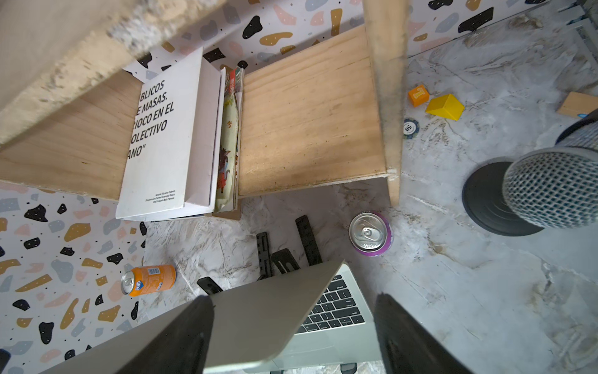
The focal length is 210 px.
the lid at pixel 127,281 camera distance:
21 inches
the purple can at pixel 370,234 depth value:
12 inches
the purple can at pixel 370,234 est. width:
2 inches
